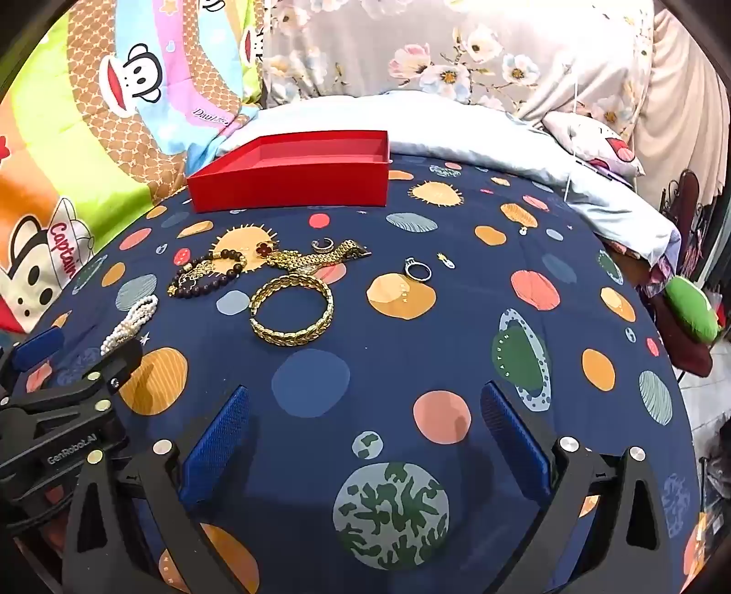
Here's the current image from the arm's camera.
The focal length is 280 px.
Estimate depth: the spot at (463, 379). I need it in cm. Reply in plain English.
The camera is 14.7 centimeters from the spot at (463, 379).
If you measured straight from the spot at (574, 340) to the spot at (375, 338) with a ruler, what would you get? I need it in cm. Reply in plain English.
The distance is about 14.6 centimeters.
What's the depth of the spot at (437, 449) in this frame? I need it in cm. Reply in plain English.
12.0 centimeters from the camera.
Given 28 centimeters, is the spot at (484, 459) nearer the camera than that?
Yep
distance camera the spot at (573, 280)
I need it in cm. Reply in plain English.
About 21.6 centimeters from the camera.
Tell me the distance from the viewpoint to the spot at (574, 340). I need it in cm. Reply in plain English.
Close to 16.5 centimeters.
Which one's nearer, the spot at (375, 338) or the spot at (352, 114)? Reply in plain English.
It looks like the spot at (375, 338) is nearer.
